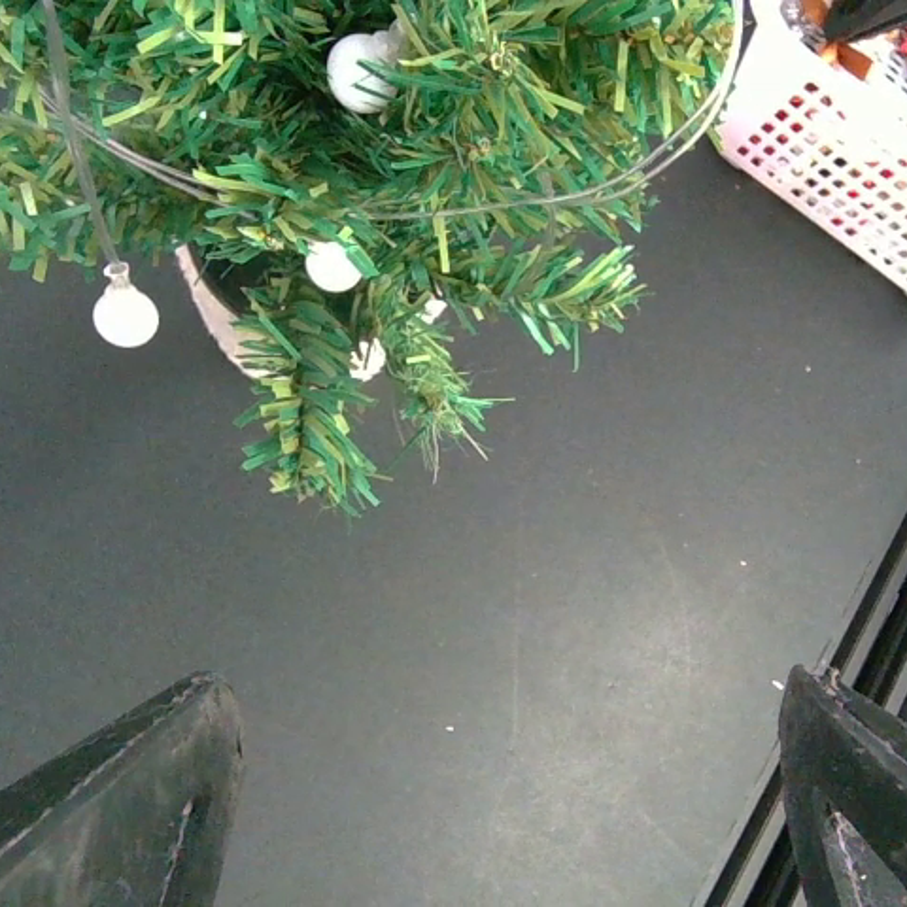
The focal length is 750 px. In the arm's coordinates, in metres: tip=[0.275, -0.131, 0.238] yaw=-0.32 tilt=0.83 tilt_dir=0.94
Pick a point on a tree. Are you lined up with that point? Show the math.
Tree: at (460, 193)
Spot straight below the gripper: (341, 713)
Gap right in the image ≈ -0.003 m
Gap up in the image ≈ 0.104 m
Image right, in the arm's axes = (cos(yaw), sin(yaw)) = (cos(-0.32), sin(-0.32)) = (0.949, -0.315)
Image up, in the arm's axes = (-sin(yaw), cos(yaw)) = (0.315, 0.949)
Move = gap right * image right + gap up * image up = -0.003 * (0.949, -0.315) + 0.104 * (0.315, 0.949) = (0.030, 0.100) m
New position = tip + move = (0.275, -0.131) + (0.030, 0.100) = (0.305, -0.031) m
Length of the move = sqrt(0.030^2 + 0.100^2) = 0.104 m
Lined up (within 0.02 m)? 0.104 >= 0.02, so no
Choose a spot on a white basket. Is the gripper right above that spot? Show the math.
White basket: at (824, 136)
Spot straight below the gripper: (341, 713)
Gap right in the image ≈ 0.222 m
Gap up in the image ≈ 0.291 m
Image right, in the arm's axes = (cos(yaw), sin(yaw)) = (cos(-0.32), sin(-0.32)) = (0.949, -0.315)
Image up, in the arm's axes = (-sin(yaw), cos(yaw)) = (0.315, 0.949)
Move = gap right * image right + gap up * image up = 0.222 * (0.949, -0.315) + 0.291 * (0.315, 0.949) = (0.302, 0.206) m
New position = tip + move = (0.275, -0.131) + (0.302, 0.206) = (0.577, 0.075) m
Length of the move = sqrt(0.302^2 + 0.206^2) = 0.366 m
Lined up (within 0.02 m)? 0.366 >= 0.02, so no
